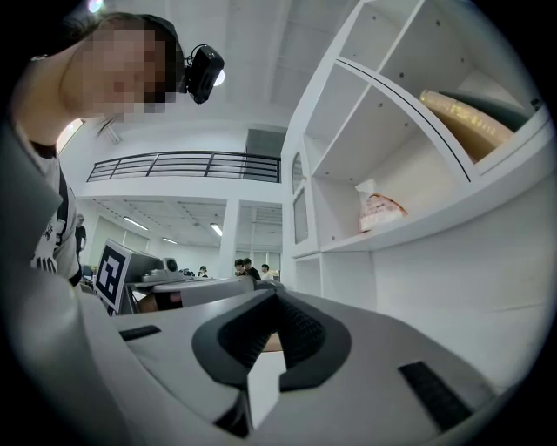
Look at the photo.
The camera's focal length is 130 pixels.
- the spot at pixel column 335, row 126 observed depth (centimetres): 56
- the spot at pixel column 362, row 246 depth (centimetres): 34
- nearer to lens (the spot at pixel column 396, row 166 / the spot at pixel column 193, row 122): spot at pixel column 396, row 166
